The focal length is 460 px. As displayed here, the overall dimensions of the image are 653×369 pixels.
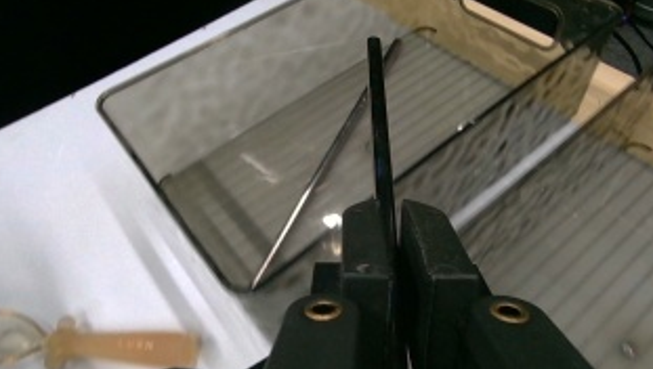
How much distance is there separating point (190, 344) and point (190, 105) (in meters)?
0.146

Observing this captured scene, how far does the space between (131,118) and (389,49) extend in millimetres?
205

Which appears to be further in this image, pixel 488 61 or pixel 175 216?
pixel 488 61

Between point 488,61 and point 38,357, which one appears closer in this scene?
point 38,357

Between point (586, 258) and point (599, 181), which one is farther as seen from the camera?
point (599, 181)

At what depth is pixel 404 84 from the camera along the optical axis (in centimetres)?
34.4

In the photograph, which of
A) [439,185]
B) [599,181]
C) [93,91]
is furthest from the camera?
[93,91]

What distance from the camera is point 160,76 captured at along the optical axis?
0.268 meters

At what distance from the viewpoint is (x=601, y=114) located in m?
0.211

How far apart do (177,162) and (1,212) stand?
4.84 inches

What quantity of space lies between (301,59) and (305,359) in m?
0.293

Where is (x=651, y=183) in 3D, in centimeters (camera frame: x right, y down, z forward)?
(19.8, -0.1, 26.9)

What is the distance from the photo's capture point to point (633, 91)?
222mm

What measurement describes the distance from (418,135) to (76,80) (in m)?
0.345

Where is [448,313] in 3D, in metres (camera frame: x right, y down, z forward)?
(0.019, 0.021, 0.071)

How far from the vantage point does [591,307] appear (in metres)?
0.226

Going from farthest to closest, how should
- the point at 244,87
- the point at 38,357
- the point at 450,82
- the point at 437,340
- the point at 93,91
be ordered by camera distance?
the point at 93,91 > the point at 450,82 > the point at 244,87 > the point at 38,357 > the point at 437,340

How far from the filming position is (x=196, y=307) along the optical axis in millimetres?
254

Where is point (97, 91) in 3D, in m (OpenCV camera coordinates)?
(-0.185, -0.075, 0.379)

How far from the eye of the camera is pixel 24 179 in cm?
32.9

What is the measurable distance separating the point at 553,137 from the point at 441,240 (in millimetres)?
253

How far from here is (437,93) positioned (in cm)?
33.3

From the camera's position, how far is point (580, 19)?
0.274 meters
